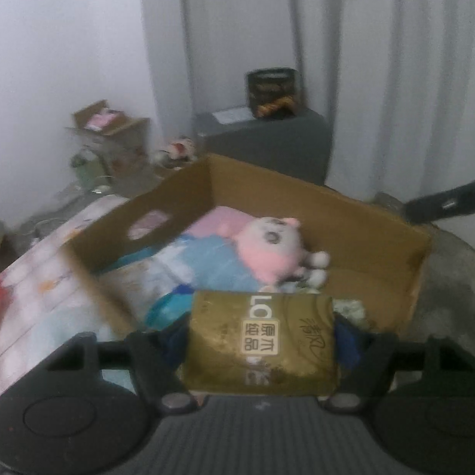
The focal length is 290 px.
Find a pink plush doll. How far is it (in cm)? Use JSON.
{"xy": [270, 247], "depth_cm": 35.8}
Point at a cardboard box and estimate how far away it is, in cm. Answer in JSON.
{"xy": [378, 254], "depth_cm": 36.8}
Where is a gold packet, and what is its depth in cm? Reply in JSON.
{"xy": [249, 342], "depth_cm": 12.3}
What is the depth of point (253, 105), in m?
1.110
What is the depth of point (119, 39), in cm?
119.5
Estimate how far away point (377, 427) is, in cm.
4.8
